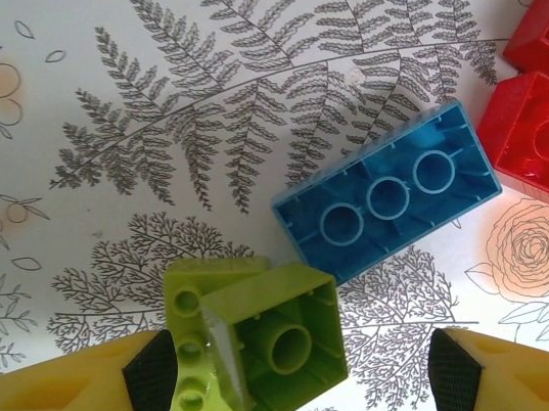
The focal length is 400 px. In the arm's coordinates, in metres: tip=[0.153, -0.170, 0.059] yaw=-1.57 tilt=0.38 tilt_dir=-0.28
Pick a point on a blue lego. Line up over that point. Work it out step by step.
Blue lego: at (417, 178)
Going straight down, the gripper lands at: (297, 328)
Gap right in the image ≈ 0.041 m
Gap up in the image ≈ 0.039 m
Image right, in the arm's axes = (cos(yaw), sin(yaw)) = (cos(-1.57), sin(-1.57)) = (0.001, -1.000)
Image up, in the arm's axes = (-sin(yaw), cos(yaw)) = (1.000, 0.001)
Move = gap right · image right + gap up · image up = 0.041 · (0.001, -1.000) + 0.039 · (1.000, 0.001) = (0.039, -0.041) m
New position = tip + move = (0.153, -0.170) + (0.039, -0.041) = (0.192, -0.211) m
Distance to move = √(0.039² + (-0.041)²) = 0.057 m
Lined up before the move (within 0.02 m)? 0.057 ≥ 0.02, so no
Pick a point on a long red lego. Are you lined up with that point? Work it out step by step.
Long red lego: at (547, 135)
Going straight down, the gripper lands at: (297, 328)
Gap right in the image ≈ 0.083 m
Gap up in the image ≈ 0.051 m
Image right, in the arm's axes = (cos(yaw), sin(yaw)) = (cos(-1.57), sin(-1.57)) = (0.001, -1.000)
Image up, in the arm's axes = (-sin(yaw), cos(yaw)) = (1.000, 0.001)
Move = gap right · image right + gap up · image up = 0.083 · (0.001, -1.000) + 0.051 · (1.000, 0.001) = (0.051, -0.083) m
New position = tip + move = (0.153, -0.170) + (0.051, -0.083) = (0.204, -0.253) m
Distance to move = √(0.051² + (-0.083)²) = 0.097 m
Lined up (within 0.02 m)? 0.097 ≥ 0.02, so no
